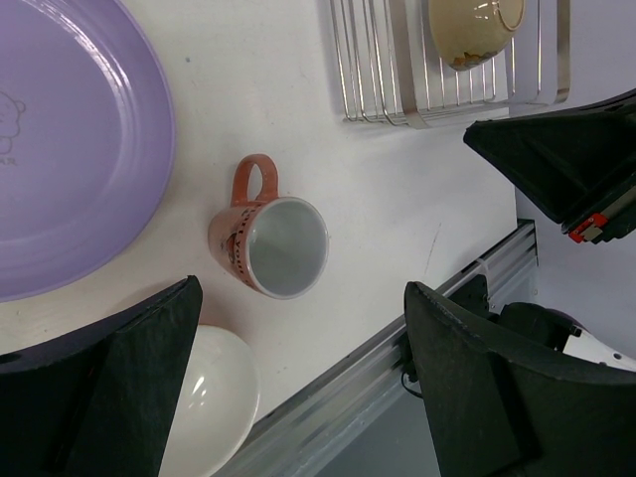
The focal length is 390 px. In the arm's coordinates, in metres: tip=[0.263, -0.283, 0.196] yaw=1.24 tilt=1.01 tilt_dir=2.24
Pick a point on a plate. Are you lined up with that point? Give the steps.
Plate: pixel (86, 121)
Where the gripper would land, going straight down: (151, 247)
Offset right in the image ≈ -0.043 m
Offset up in the image ≈ 0.084 m
Image right, in the arm's axes = (cos(yaw), sin(yaw)) = (cos(1.24), sin(1.24)) = (0.325, 0.946)
Image up, in the arm's axes = (-sin(yaw), cos(yaw)) = (-0.946, 0.325)
Move = offset right × image right + offset up × image up = -0.043 × (0.325, 0.946) + 0.084 × (-0.946, 0.325) = (-0.093, -0.013) m
Target = tip + move = (0.263, -0.283) + (-0.093, -0.013) = (0.170, -0.296) m
Length of the move = √((-0.093)² + (-0.013)²) = 0.094 m
Lined up (within 0.02 m)? 0.094 ≥ 0.02, so no
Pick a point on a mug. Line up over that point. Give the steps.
Mug: pixel (270, 238)
Where the gripper would land, going straight down: (151, 247)
Offset right in the image ≈ 0.090 m
Offset up in the image ≈ 0.003 m
Image right, in the arm's axes = (cos(yaw), sin(yaw)) = (cos(1.24), sin(1.24)) = (0.325, 0.946)
Image up, in the arm's axes = (-sin(yaw), cos(yaw)) = (-0.946, 0.325)
Move = offset right × image right + offset up × image up = 0.090 × (0.325, 0.946) + 0.003 × (-0.946, 0.325) = (0.026, 0.086) m
Target = tip + move = (0.263, -0.283) + (0.026, 0.086) = (0.289, -0.197) m
Length of the move = √(0.026² + 0.086²) = 0.090 m
Lined up before the move (within 0.02 m)? 0.090 ≥ 0.02, so no
